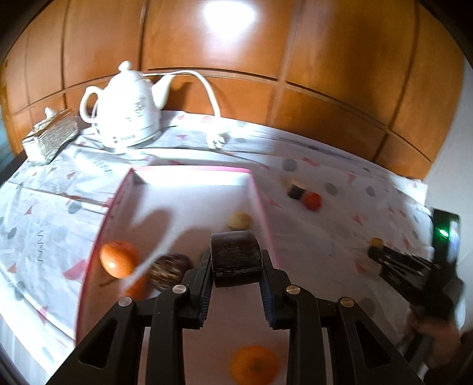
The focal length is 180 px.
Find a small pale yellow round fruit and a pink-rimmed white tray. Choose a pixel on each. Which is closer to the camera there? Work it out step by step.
Small pale yellow round fruit: pixel (239, 221), depth ≈ 21.1 cm
Pink-rimmed white tray: pixel (189, 170), depth ≈ 25.9 cm
Compare the depths: 21.1 < 25.9
Closer: small pale yellow round fruit
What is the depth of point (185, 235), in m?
0.21
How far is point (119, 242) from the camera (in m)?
0.15
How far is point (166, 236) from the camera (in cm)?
20.1
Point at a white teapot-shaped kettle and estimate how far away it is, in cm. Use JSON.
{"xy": [130, 109], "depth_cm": 27.7}
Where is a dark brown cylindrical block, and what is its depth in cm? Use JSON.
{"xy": [236, 258], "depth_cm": 9.9}
